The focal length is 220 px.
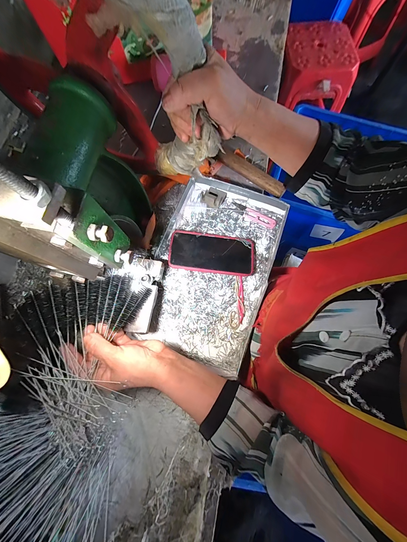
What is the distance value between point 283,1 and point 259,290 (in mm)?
859

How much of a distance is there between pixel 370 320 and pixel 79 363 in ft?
1.11

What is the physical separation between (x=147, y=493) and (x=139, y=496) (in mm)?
12

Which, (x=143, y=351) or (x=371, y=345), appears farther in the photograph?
(x=143, y=351)

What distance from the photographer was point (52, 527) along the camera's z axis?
30.9 cm

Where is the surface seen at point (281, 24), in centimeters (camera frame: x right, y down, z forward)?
(22.1, -68.9, 61.3)

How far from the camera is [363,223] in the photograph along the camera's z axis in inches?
11.78

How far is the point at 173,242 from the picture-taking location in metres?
0.41

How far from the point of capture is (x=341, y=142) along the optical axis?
29.1cm

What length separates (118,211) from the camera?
382 millimetres

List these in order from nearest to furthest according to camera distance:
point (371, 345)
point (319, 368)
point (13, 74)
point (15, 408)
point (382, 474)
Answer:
point (382, 474)
point (371, 345)
point (319, 368)
point (13, 74)
point (15, 408)

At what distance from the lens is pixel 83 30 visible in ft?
0.67

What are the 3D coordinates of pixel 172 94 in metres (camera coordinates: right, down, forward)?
(-0.030, -0.173, 0.218)

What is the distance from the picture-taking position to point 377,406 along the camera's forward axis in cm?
16.9

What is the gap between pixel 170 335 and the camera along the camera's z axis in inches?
15.55

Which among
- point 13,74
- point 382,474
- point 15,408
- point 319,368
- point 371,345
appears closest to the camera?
point 382,474

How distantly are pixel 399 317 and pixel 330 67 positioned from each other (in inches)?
44.35

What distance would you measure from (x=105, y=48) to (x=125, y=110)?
0.06m

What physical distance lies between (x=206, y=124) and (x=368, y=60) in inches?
78.73

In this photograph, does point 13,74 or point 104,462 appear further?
point 104,462

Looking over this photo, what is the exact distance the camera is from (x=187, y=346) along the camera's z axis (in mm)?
389

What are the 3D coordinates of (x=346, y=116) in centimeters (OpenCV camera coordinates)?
(50.5, -54.5, 75.8)
